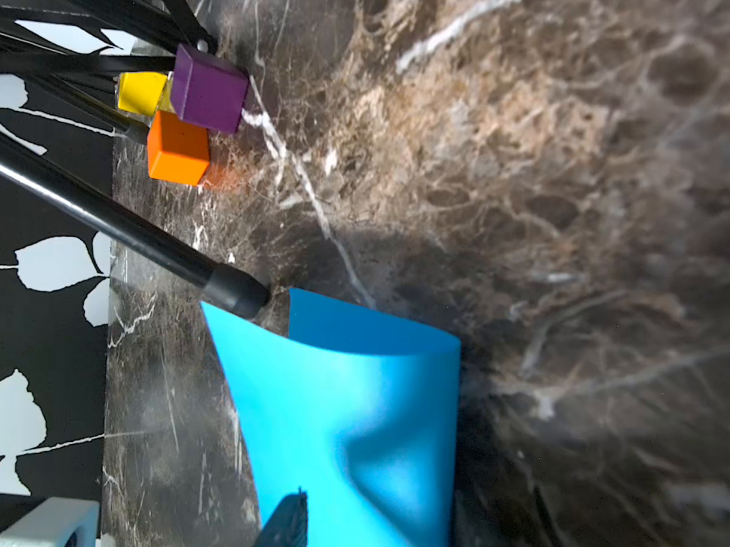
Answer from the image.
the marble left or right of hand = Right.
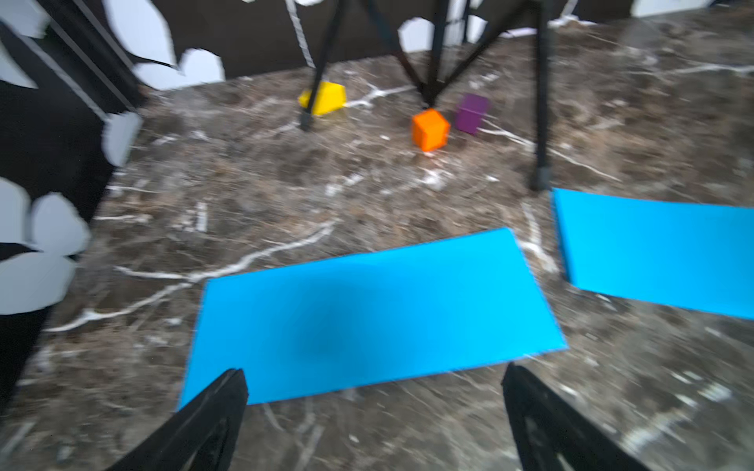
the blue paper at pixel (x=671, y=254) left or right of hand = Right.
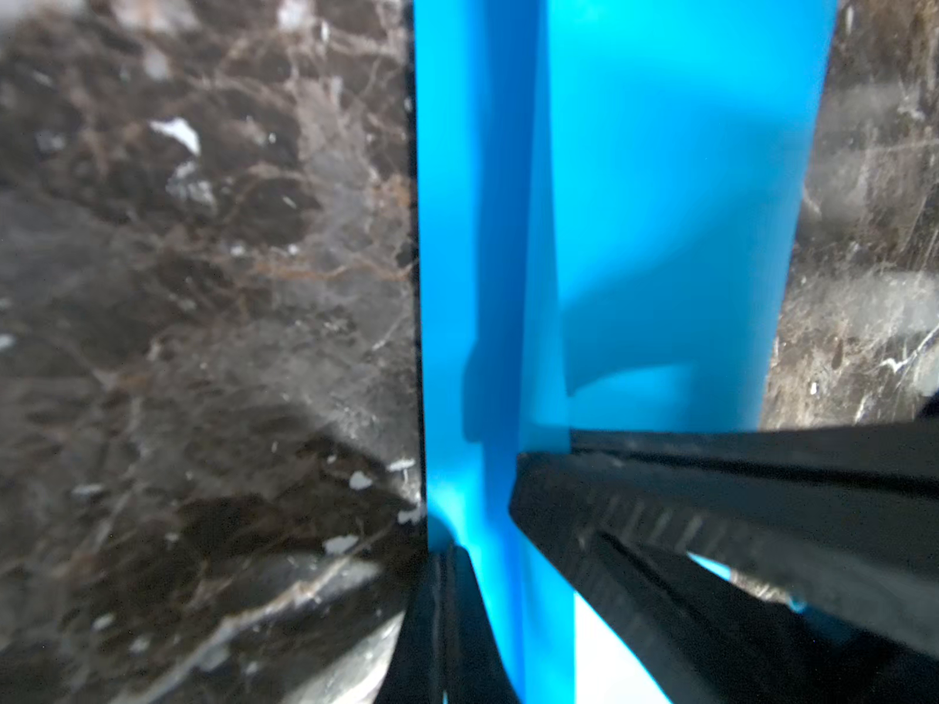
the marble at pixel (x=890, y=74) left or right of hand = Right.
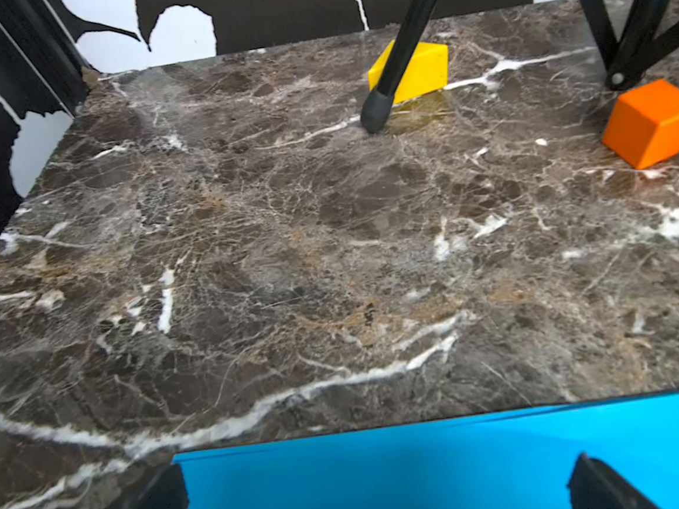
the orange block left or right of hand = Right.
